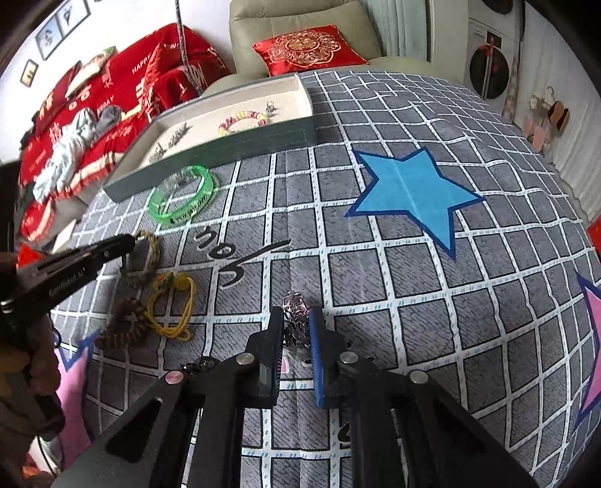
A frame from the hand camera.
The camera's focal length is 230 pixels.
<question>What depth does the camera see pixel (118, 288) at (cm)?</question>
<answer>~17.5 cm</answer>
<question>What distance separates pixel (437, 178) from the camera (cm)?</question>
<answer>~17.7 cm</answer>
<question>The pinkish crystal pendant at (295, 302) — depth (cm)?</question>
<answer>~12.9 cm</answer>
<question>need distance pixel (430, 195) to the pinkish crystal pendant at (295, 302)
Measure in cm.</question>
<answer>~14.6 cm</answer>
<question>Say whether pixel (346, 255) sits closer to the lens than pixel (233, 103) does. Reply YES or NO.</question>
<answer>YES</answer>
